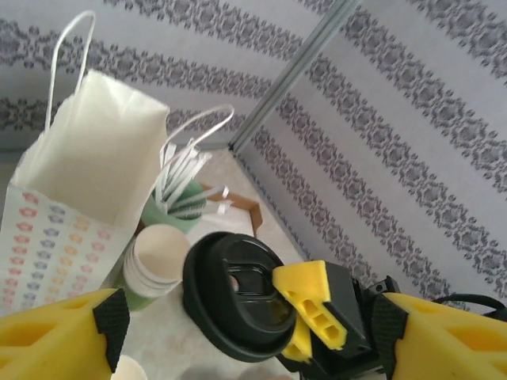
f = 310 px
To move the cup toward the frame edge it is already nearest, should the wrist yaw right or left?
right
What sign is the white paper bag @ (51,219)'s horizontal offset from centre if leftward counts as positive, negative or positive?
positive
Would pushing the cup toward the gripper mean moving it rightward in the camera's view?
yes
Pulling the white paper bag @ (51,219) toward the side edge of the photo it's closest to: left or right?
left
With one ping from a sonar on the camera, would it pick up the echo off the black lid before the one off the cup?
yes
